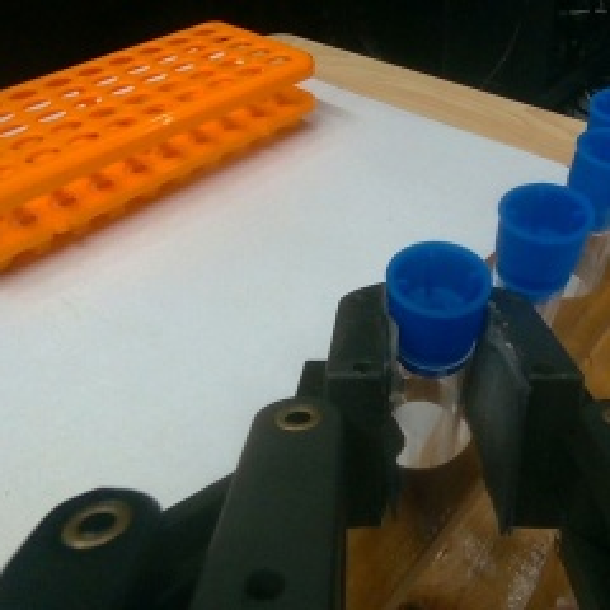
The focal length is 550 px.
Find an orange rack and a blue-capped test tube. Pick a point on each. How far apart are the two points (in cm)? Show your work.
Orange rack: pixel (29, 161), depth ≈ 28.8 cm
Blue-capped test tube: pixel (438, 273), depth ≈ 8.4 cm
Offset in the image plane ≈ 20.3 cm
Depth offset = 28.8 − 8.4 = 20.4 cm
Straight-line distance = √(offset in the image plane² + depth offset²) = √(20.3² + 20.4²) = 28.8 cm
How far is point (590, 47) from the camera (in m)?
1.67
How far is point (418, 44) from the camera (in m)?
1.45
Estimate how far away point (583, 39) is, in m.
1.62
